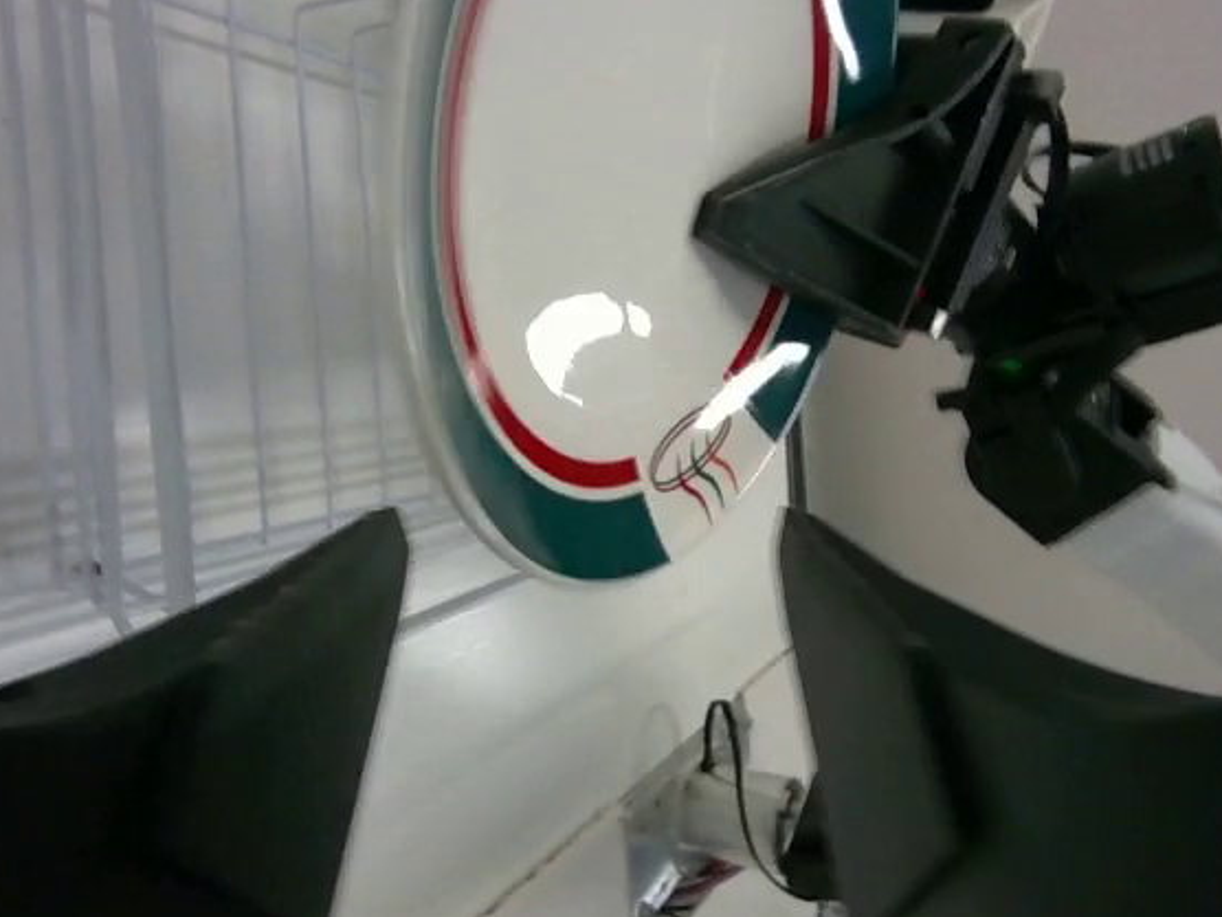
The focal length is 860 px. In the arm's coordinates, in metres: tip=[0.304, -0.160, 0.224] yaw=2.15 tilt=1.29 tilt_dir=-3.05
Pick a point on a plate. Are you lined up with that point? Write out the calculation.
Plate: pixel (614, 51)
Going straight down, the gripper lands at: (490, 530)
Offset right in the picture ≈ 0.011 m
Offset up in the picture ≈ 0.096 m
Picture right, in the arm's axes = (cos(yaw), sin(yaw)) = (cos(2.15), sin(2.15)) = (-0.547, 0.837)
Picture up, in the arm's axes = (-sin(yaw), cos(yaw)) = (-0.837, -0.547)
Move = offset right * picture right + offset up * picture up = 0.011 * (-0.547, 0.837) + 0.096 * (-0.837, -0.547) = (-0.086, -0.043) m
New position = tip + move = (0.304, -0.160) + (-0.086, -0.043) = (0.218, -0.203) m
Distance to move = sqrt((-0.086)^2 + (-0.043)^2) = 0.096 m
Lined up (within 0.02 m)? 0.096 >= 0.02, so no
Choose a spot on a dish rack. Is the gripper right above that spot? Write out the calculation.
Dish rack: pixel (157, 227)
Going straight down, the gripper lands at: (490, 530)
Offset right in the picture ≈ 0.038 m (measured parallel to the ground, though from here the point appears left of the landing spot)
Offset up in the picture ≈ 0.111 m
Picture right, in the arm's axes = (cos(yaw), sin(yaw)) = (cos(2.15), sin(2.15)) = (-0.547, 0.837)
Picture up, in the arm's axes = (-sin(yaw), cos(yaw)) = (-0.837, -0.547)
Move = offset right * picture right + offset up * picture up = 0.038 * (-0.547, 0.837) + 0.111 * (-0.837, -0.547) = (-0.114, -0.029) m
New position = tip + move = (0.304, -0.160) + (-0.114, -0.029) = (0.190, -0.189) m
Distance to move = sqrt((-0.114)^2 + (-0.029)^2) = 0.118 m
Lined up (within 0.02 m)? 0.118 >= 0.02, so no
